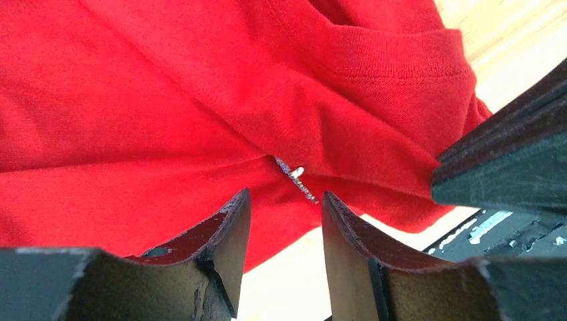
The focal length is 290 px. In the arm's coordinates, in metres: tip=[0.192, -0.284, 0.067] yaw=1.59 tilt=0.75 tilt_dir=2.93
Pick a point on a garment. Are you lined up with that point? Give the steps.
Garment: at (162, 91)
Spot straight below the gripper: (273, 180)
Error right in the picture ≈ -0.065 m
Error up in the picture ≈ 0.053 m
Picture right, in the arm's axes = (cos(yaw), sin(yaw)) = (cos(1.59), sin(1.59)) = (-0.019, 1.000)
Picture up, in the arm's axes = (-sin(yaw), cos(yaw)) = (-1.000, -0.019)
Move = error right · picture right + error up · picture up = -0.065 · (-0.019, 1.000) + 0.053 · (-1.000, -0.019) = (-0.052, -0.066) m
New position = tip + move = (0.192, -0.284) + (-0.052, -0.066) = (0.140, -0.350) m
Length of the move = √((-0.052)² + (-0.066)²) = 0.084 m
Lined up (within 0.02 m)? 0.084 ≥ 0.02, so no
